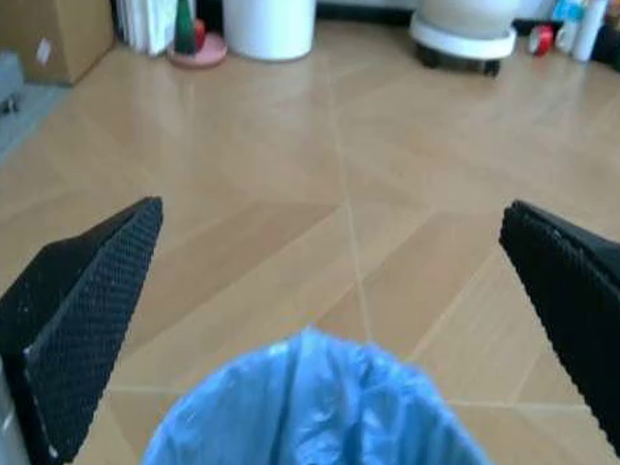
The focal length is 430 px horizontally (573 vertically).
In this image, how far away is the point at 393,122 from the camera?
125.5 cm

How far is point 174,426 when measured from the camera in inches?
12.29

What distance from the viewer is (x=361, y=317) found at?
2.379ft

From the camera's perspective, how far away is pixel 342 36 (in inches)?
70.16

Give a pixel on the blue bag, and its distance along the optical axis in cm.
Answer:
(314, 422), 34.0 cm

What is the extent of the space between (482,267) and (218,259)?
509 millimetres

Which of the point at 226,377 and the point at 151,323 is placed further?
the point at 151,323

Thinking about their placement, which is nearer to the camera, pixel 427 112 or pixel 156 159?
pixel 156 159

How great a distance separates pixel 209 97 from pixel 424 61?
0.84 meters

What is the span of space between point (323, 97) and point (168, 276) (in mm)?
755

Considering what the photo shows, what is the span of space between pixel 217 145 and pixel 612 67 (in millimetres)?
1726

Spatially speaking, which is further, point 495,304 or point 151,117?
point 151,117

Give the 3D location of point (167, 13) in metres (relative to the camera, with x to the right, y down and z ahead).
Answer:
(-0.487, -0.560, 1.408)

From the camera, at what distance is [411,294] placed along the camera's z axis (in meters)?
0.77

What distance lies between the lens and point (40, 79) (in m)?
1.20

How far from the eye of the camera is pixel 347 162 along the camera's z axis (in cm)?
107.0

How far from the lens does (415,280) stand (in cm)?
79.9

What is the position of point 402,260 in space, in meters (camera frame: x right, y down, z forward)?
(0.179, 0.040, 0.835)
